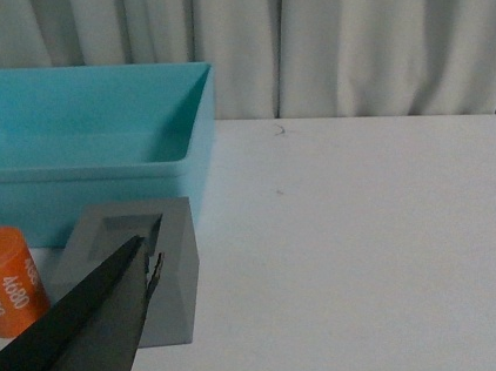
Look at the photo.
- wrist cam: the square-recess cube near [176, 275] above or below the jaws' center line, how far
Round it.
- Down by 7 inches
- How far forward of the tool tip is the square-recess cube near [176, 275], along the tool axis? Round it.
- 6 inches
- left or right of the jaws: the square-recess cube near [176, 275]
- Left
